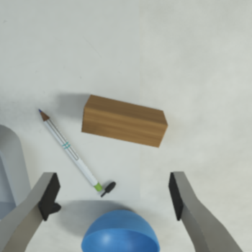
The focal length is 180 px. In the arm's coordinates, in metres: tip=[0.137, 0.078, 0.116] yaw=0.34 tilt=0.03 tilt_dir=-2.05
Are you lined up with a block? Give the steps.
Block: pixel (124, 121)
Where the gripper would land: (118, 132)
Error right in the picture ≈ 0.006 m
Error up in the picture ≈ 0.013 m
Picture right, in the arm's axes = (cos(yaw), sin(yaw)) = (cos(0.34), sin(0.34)) = (0.943, 0.333)
Picture up, in the arm's axes = (-sin(yaw), cos(yaw)) = (-0.333, 0.943)
Move = error right × picture right + error up × picture up = 0.006 × (0.943, 0.333) + 0.013 × (-0.333, 0.943) = (0.001, 0.014) m
Goal = tip + move = (0.137, 0.078) + (0.001, 0.014) = (0.138, 0.092) m
Length of the move = √(0.001² + 0.014²) = 0.014 m
Lined up (within 0.02 m)? 0.014 < 0.02, so yes
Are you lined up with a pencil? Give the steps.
Pencil: pixel (70, 150)
Where the gripper would land: (118, 132)
Error right in the picture ≈ -0.068 m
Error up in the picture ≈ -0.047 m
Picture right, in the arm's axes = (cos(yaw), sin(yaw)) = (cos(0.34), sin(0.34)) = (0.943, 0.333)
Picture up, in the arm's axes = (-sin(yaw), cos(yaw)) = (-0.333, 0.943)
Move = error right × picture right + error up × picture up = -0.068 × (0.943, 0.333) + (-0.047) × (-0.333, 0.943) = (-0.048, -0.067) m
Goal = tip + move = (0.137, 0.078) + (-0.048, -0.067) = (0.089, 0.011) m
Length of the move = √((-0.048)² + (-0.067)²) = 0.082 m
Lined up (within 0.02 m)? 0.082 ≥ 0.02, so no
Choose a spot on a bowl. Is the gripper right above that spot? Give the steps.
Bowl: pixel (120, 240)
Where the gripper would land: (118, 132)
Error right in the picture ≈ -0.007 m
Error up in the picture ≈ -0.259 m
Picture right, in the arm's axes = (cos(yaw), sin(yaw)) = (cos(0.34), sin(0.34)) = (0.943, 0.333)
Picture up, in the arm's axes = (-sin(yaw), cos(yaw)) = (-0.333, 0.943)
Move = error right × picture right + error up × picture up = -0.007 × (0.943, 0.333) + (-0.259) × (-0.333, 0.943) = (0.080, -0.247) m
Goal = tip + move = (0.137, 0.078) + (0.080, -0.247) = (0.217, -0.169) m
Length of the move = √(0.080² + (-0.247)²) = 0.260 m
Lined up (within 0.02 m)? 0.260 ≥ 0.02, so no
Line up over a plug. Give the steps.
Plug: pixel (108, 189)
Where the gripper would land: (118, 132)
Error right in the picture ≈ -0.020 m
Error up in the picture ≈ -0.120 m
Picture right, in the arm's axes = (cos(yaw), sin(yaw)) = (cos(0.34), sin(0.34)) = (0.943, 0.333)
Picture up, in the arm's axes = (-sin(yaw), cos(yaw)) = (-0.333, 0.943)
Move = error right × picture right + error up × picture up = -0.020 × (0.943, 0.333) + (-0.120) × (-0.333, 0.943) = (0.021, -0.120) m
Goal = tip + move = (0.137, 0.078) + (0.021, -0.120) = (0.158, -0.042) m
Length of the move = √(0.021² + (-0.120)²) = 0.122 m
Lined up already (within 0.02 m)? 0.122 ≥ 0.02, so no
